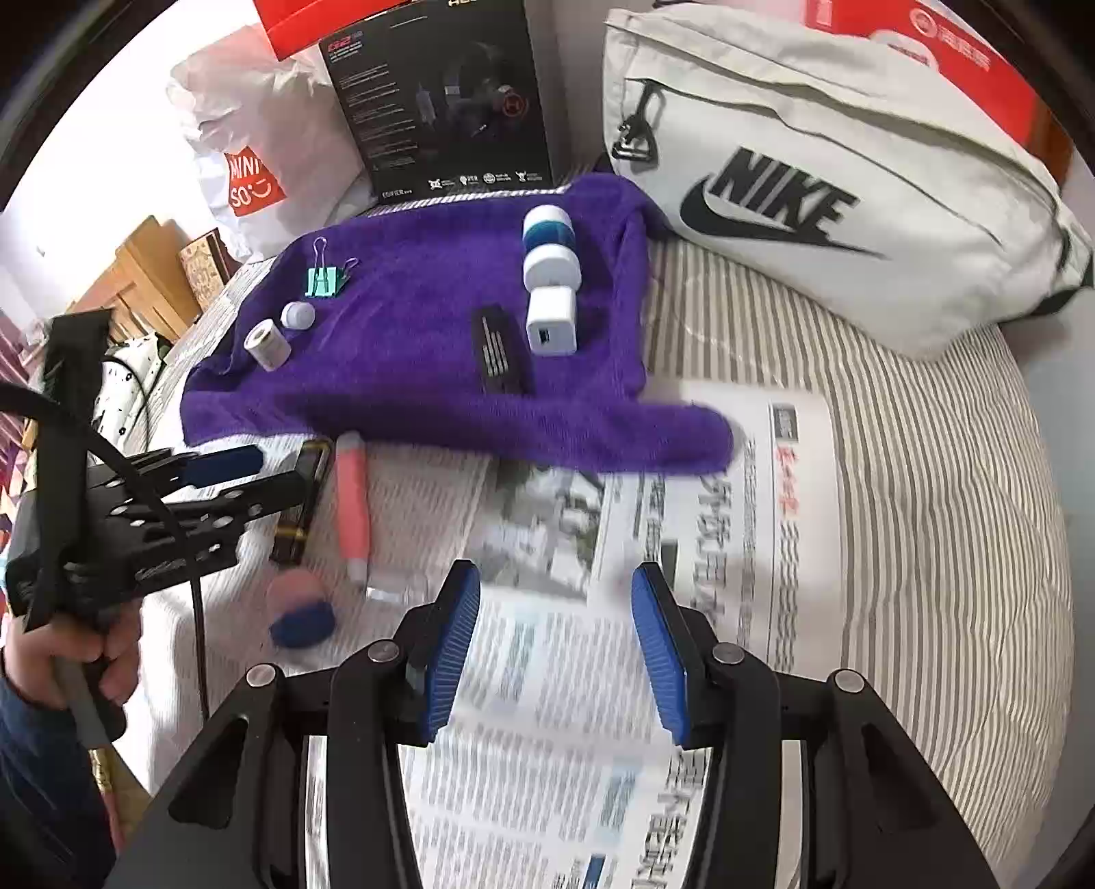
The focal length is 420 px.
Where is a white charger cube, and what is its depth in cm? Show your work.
Pixel: (549, 325)
Edge pixels: (526, 321), (575, 321)
Span in the image = 575 - 526 = 49 px
Real span: about 2.6 cm
Distance from the camera = focal length * real span / span in the image = 420 * 2.6 / 49 = 22.3 cm
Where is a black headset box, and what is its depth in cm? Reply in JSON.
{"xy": [499, 130], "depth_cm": 29.9}
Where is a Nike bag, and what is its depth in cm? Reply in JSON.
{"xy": [827, 161], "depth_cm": 15.9}
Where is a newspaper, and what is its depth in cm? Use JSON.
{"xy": [556, 779], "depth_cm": 13.3}
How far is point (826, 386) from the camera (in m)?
0.209
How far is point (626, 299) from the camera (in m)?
0.210
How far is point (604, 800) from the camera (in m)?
0.127
